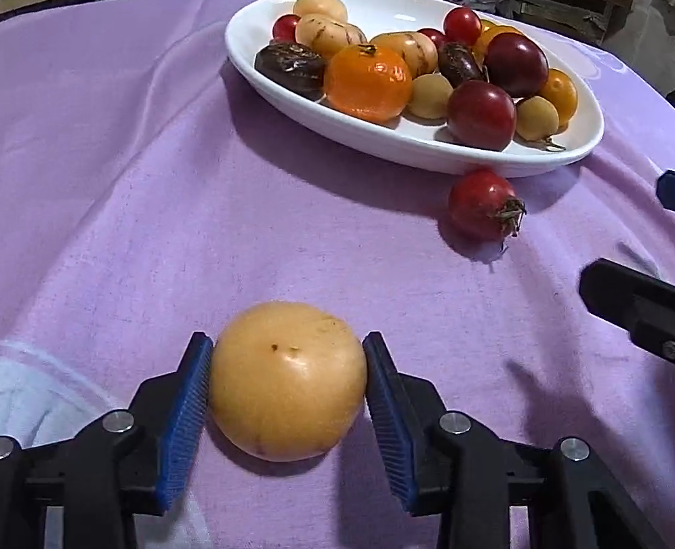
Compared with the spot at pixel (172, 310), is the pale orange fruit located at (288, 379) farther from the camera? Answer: no
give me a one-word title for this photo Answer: harvest
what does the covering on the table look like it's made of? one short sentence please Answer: it looks like it's made of fabric.
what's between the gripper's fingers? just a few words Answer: a round, pale orange-yellow fruit
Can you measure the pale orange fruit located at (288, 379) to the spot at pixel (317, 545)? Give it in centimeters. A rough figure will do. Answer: about 6 centimeters
